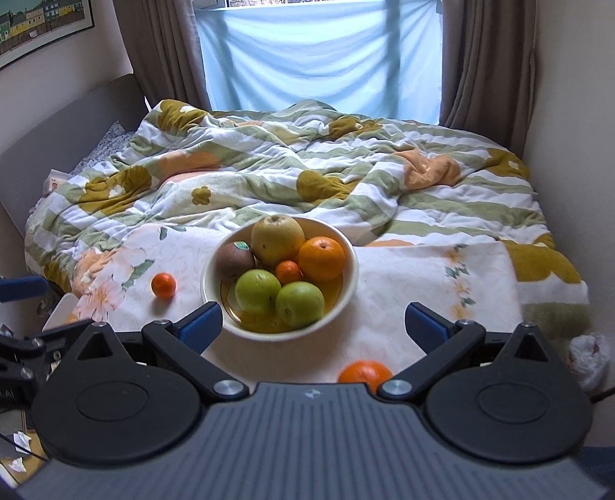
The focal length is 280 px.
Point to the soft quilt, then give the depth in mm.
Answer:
(346, 173), 893 mm

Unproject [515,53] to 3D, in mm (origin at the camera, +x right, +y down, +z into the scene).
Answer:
(896, -801, 814)

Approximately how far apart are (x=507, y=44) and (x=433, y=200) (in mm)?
884

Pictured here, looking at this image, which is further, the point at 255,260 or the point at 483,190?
the point at 483,190

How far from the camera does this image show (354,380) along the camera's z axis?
23.6 cm

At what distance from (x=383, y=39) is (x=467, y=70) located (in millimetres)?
442

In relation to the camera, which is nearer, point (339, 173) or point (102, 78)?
point (339, 173)

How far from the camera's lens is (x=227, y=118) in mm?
1237

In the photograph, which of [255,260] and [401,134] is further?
[401,134]

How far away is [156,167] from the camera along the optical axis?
0.937 meters

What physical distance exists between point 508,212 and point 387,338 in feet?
2.071

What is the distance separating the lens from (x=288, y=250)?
35.9 cm

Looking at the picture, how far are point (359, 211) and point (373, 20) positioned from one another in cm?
109.2

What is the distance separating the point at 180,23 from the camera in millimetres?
1050

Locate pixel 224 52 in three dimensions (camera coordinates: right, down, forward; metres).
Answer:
(-0.495, -1.048, 1.341)

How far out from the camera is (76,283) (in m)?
0.660

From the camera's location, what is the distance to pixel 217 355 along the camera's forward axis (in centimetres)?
30.3

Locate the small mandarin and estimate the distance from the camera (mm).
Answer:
(163,285), 352 mm

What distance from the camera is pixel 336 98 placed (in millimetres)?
1409
